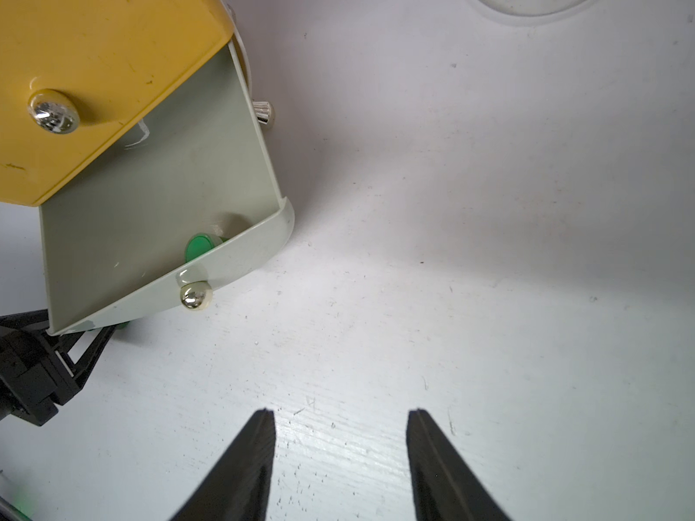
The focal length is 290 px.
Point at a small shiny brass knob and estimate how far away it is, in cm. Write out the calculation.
Pixel: (54, 113)
Endpoints: (39, 126), (67, 98)
Size in pixels = sqrt((67 - 39)**2 + (126 - 98)**2) = 40 px
Real size ~ 2.2 cm
Distance = focal length * real size / size in pixels = 290 * 2.2 / 40 = 15.9 cm
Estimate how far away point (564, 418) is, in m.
0.187
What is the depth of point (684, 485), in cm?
16.6
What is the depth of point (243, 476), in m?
0.068
